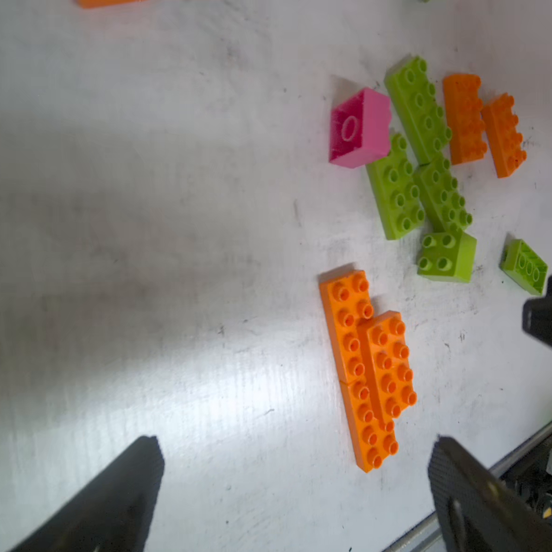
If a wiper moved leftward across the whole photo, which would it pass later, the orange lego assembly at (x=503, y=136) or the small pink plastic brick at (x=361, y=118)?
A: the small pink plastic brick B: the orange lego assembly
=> A: the small pink plastic brick
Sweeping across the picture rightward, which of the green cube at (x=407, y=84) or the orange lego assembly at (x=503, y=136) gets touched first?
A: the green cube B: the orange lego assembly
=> A: the green cube
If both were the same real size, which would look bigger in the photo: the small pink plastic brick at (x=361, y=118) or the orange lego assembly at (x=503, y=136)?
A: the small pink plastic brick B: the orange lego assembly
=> A: the small pink plastic brick
